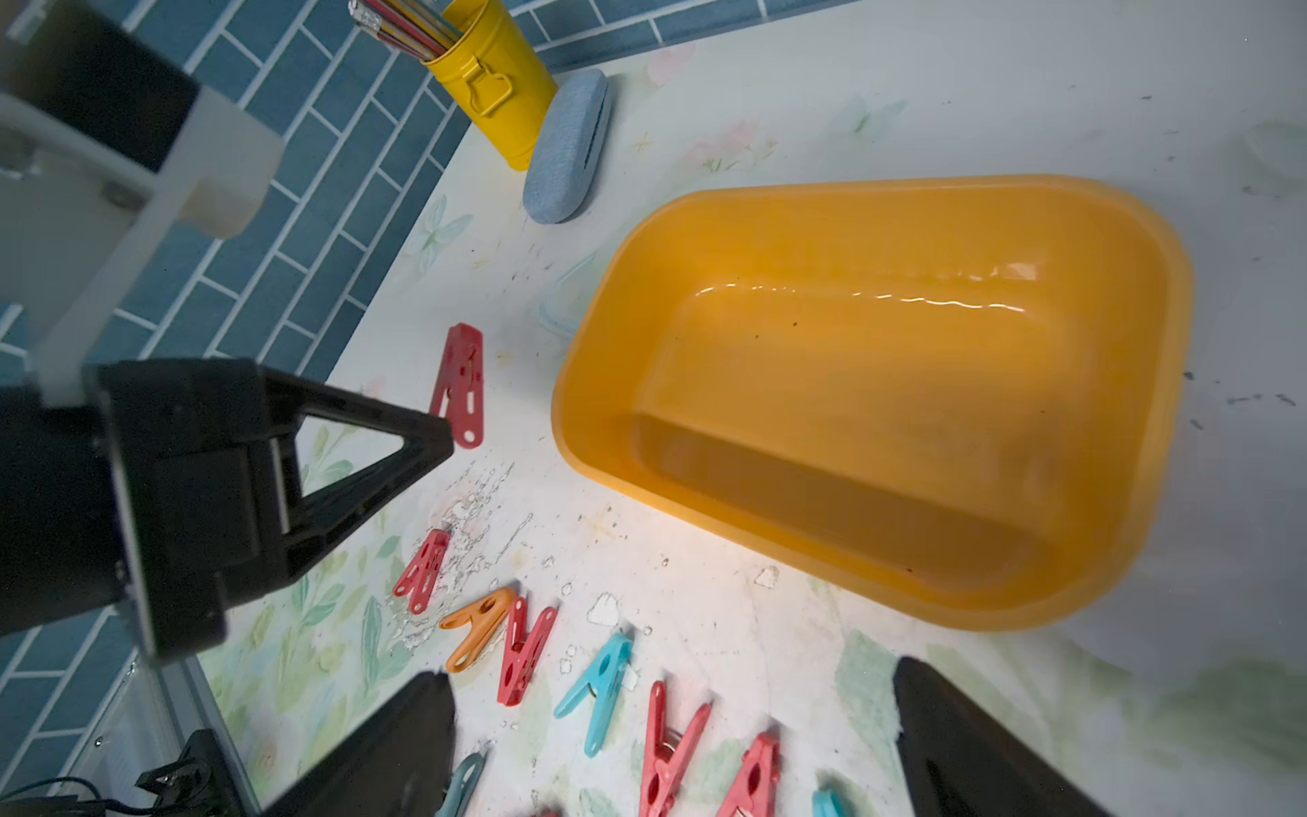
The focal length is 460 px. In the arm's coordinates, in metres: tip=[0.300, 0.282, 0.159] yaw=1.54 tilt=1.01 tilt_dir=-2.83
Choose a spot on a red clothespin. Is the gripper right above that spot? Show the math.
Red clothespin: pixel (664, 756)
Where the gripper would land: (810, 679)
Error right in the picture ≈ -0.072 m
Error up in the picture ≈ -0.032 m
Picture right, in the arm's axes = (cos(yaw), sin(yaw)) = (cos(1.54), sin(1.54)) = (0.031, 1.000)
Picture up, in the arm's axes = (-sin(yaw), cos(yaw)) = (-1.000, 0.031)
Move = error right × picture right + error up × picture up = -0.072 × (0.031, 1.000) + (-0.032) × (-1.000, 0.031) = (0.030, -0.073) m
Goal = tip + move = (0.300, 0.282) + (0.030, -0.073) = (0.330, 0.209) m
Length of the move = √(0.030² + (-0.073)²) = 0.079 m
Lined up (within 0.02 m)? 0.079 ≥ 0.02, so no
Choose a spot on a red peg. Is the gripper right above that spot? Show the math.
Red peg: pixel (760, 764)
Where the gripper would land: (810, 679)
Error right in the picture ≈ -0.024 m
Error up in the picture ≈ -0.031 m
Picture right, in the arm's axes = (cos(yaw), sin(yaw)) = (cos(1.54), sin(1.54)) = (0.031, 1.000)
Picture up, in the arm's axes = (-sin(yaw), cos(yaw)) = (-1.000, 0.031)
Move = error right × picture right + error up × picture up = -0.024 × (0.031, 1.000) + (-0.031) × (-1.000, 0.031) = (0.030, -0.025) m
Goal = tip + move = (0.300, 0.282) + (0.030, -0.025) = (0.330, 0.257) m
Length of the move = √(0.030² + (-0.025)²) = 0.039 m
Lined up (within 0.02 m)? 0.039 ≥ 0.02, so no
